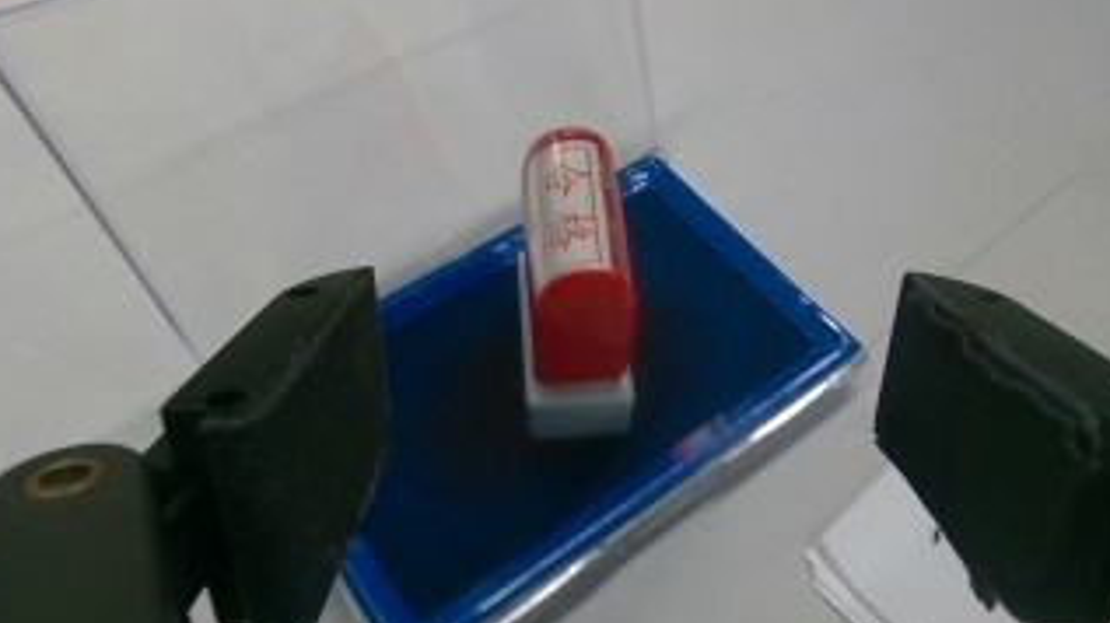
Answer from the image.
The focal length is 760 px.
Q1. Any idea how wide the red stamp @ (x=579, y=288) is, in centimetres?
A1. 2

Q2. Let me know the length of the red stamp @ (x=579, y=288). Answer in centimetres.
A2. 7

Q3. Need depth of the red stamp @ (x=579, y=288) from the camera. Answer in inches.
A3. 5

